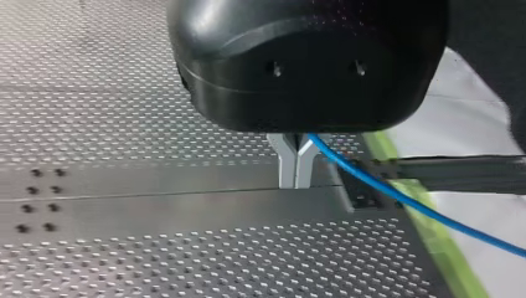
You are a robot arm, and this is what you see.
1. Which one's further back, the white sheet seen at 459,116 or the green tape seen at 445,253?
The white sheet
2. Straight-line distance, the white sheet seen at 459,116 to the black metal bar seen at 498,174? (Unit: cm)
Around 15.9 centimetres
